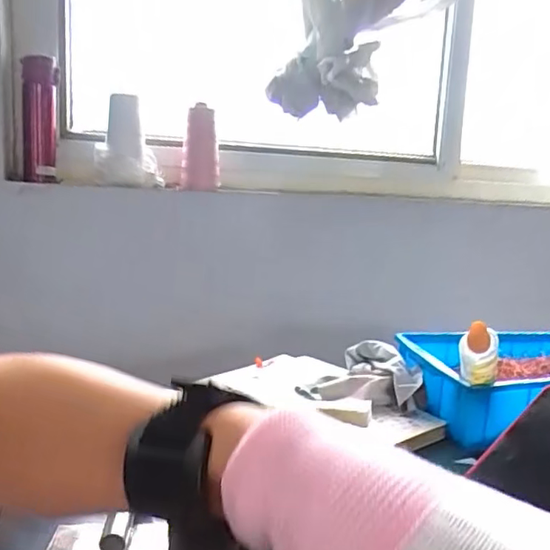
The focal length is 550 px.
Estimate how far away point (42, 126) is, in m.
0.954
